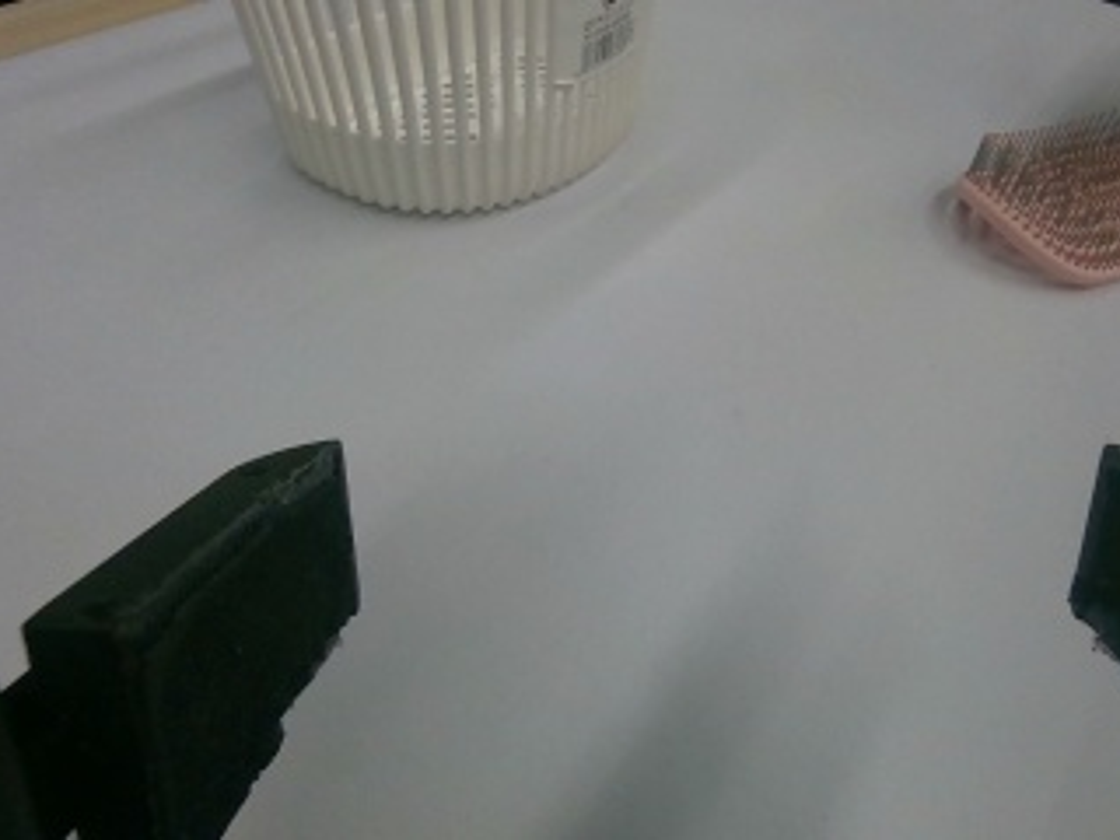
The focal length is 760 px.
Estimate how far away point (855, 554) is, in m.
0.20
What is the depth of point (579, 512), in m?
0.20
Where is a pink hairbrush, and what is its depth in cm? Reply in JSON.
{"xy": [1097, 197], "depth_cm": 31.0}
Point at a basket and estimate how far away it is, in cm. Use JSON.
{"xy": [453, 103], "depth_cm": 23.8}
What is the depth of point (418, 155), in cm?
25.0
